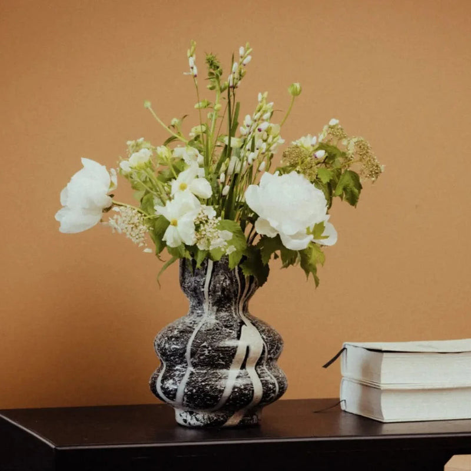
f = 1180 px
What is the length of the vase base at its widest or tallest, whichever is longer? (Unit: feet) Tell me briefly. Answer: About 0.3 ft.
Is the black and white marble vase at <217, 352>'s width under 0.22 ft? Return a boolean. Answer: false
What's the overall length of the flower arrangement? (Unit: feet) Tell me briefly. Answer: Around 1.3 ft, longest side.
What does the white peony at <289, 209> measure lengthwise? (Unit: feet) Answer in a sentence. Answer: It's about 0.4 ft long.
